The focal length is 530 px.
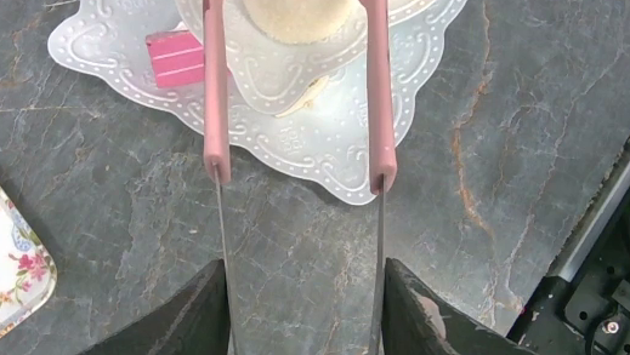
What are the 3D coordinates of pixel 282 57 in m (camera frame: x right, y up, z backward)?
(-0.016, 0.056, -0.251)

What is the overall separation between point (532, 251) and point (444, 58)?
15.9 cm

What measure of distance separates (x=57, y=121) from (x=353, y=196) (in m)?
0.21

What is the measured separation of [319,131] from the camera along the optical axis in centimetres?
37.8

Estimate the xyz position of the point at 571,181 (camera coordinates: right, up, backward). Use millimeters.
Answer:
(194, -3, -398)

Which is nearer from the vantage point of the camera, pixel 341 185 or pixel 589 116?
pixel 341 185

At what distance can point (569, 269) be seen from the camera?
0.38 m

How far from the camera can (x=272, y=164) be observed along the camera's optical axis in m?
0.35

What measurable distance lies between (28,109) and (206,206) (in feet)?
0.47

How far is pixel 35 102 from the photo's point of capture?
0.37 meters

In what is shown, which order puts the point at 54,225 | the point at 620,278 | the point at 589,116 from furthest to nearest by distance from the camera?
1. the point at 589,116
2. the point at 620,278
3. the point at 54,225

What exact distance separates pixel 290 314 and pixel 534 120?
0.23 meters

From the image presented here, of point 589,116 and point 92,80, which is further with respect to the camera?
point 589,116

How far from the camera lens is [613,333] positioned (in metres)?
0.37

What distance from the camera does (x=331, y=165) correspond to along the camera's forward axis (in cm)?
36.7

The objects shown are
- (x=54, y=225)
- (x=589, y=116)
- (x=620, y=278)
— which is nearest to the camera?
(x=54, y=225)

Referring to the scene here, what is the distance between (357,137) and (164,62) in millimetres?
140

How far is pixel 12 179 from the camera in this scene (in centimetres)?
35.7

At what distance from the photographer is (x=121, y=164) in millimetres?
366

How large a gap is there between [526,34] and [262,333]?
11.96 inches

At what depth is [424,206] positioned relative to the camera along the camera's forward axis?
38.2cm

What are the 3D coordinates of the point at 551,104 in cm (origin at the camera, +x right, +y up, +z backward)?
(18.2, 5.6, -40.8)

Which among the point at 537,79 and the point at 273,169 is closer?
the point at 273,169
